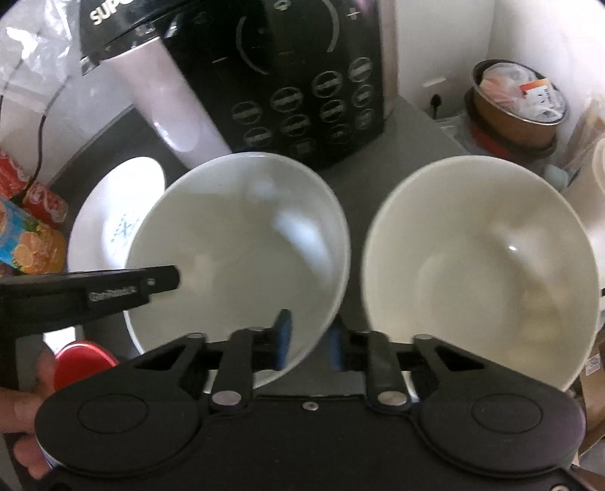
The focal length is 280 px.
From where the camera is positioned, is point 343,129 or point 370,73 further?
point 343,129

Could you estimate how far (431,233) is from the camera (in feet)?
0.572

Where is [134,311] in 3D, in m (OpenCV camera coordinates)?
(-0.109, 0.039, 0.148)

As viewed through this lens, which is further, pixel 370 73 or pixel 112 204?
pixel 112 204

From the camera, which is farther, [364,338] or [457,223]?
[457,223]

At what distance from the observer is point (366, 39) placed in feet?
0.451

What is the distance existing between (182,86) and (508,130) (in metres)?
0.587

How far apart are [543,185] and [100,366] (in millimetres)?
352

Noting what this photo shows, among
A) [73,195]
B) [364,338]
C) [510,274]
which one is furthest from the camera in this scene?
[73,195]

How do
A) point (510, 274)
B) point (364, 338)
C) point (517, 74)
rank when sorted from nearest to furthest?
1. point (364, 338)
2. point (510, 274)
3. point (517, 74)

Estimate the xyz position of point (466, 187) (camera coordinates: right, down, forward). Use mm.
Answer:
(103, -40, 161)

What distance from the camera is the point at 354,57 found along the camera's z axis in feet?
0.473

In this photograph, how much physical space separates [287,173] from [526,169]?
6.25 inches

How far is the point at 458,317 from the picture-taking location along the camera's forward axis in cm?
18.3

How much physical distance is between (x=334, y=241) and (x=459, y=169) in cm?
9.3

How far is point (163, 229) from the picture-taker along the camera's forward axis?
18.2 cm

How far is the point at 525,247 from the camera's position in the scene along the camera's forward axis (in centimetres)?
16.0

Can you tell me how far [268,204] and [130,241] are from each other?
20.4cm

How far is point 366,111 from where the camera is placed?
0.627 feet

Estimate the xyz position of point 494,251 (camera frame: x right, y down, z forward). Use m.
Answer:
(0.140, 0.002, 0.180)

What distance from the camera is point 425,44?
495 millimetres

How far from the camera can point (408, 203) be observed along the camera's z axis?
6.13 inches

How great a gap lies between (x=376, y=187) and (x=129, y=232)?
28.0 centimetres
